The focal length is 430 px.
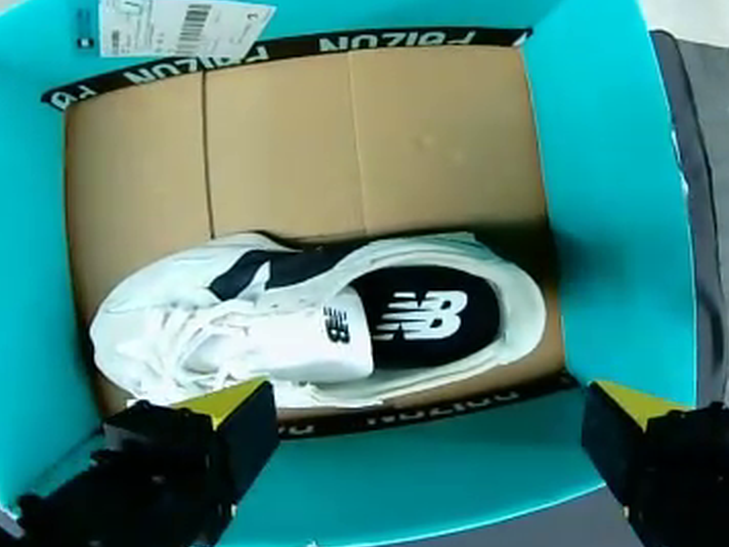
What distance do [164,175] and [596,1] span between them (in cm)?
31.8

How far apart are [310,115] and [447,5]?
127 mm

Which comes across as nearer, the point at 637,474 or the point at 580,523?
the point at 637,474

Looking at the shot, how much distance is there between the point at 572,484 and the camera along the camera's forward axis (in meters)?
0.173

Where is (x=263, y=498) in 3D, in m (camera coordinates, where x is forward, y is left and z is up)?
(0.206, 0.058, -0.121)

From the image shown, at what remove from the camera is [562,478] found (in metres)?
0.181

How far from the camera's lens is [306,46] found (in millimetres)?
276

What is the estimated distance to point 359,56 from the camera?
29.7 centimetres

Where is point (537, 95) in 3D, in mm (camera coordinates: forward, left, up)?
(287, -129, 135)

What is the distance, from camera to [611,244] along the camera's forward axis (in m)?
0.226

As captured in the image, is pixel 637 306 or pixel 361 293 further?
pixel 361 293

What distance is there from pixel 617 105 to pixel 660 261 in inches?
3.49

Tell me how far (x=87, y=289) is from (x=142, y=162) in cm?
11.4

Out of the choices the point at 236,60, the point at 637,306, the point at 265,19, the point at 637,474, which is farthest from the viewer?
the point at 236,60

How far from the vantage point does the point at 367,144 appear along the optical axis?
0.996ft

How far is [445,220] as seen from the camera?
307 mm

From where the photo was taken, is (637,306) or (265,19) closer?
(637,306)

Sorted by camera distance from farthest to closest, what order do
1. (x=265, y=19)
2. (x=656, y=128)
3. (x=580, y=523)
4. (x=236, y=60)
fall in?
(x=580, y=523) → (x=236, y=60) → (x=265, y=19) → (x=656, y=128)

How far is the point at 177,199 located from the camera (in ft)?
0.991

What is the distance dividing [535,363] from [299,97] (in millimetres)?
271

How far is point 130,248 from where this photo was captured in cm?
30.3

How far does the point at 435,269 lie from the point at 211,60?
0.219 metres

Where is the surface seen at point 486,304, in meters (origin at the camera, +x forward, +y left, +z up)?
(0.257, -0.074, -0.020)
